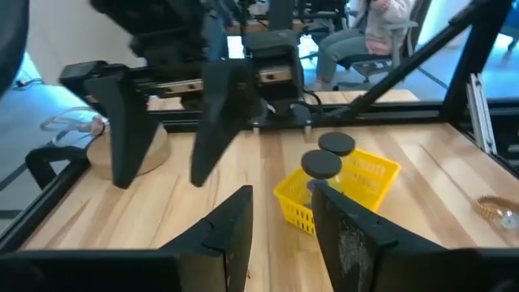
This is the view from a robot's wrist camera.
Question: The wristwatch is the target. How far do I shift sideways and vertically to align (centimetres)?
Answer: Approximately 31.1 cm right and 14.2 cm down.

Question: Measure the gap from the fingertips to the yellow basket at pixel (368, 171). Answer in centimetres.
Answer: It's 31.9 cm.

Question: Would the hand remain short of the wristwatch following a 10 cm forward move along its axis?
Answer: yes

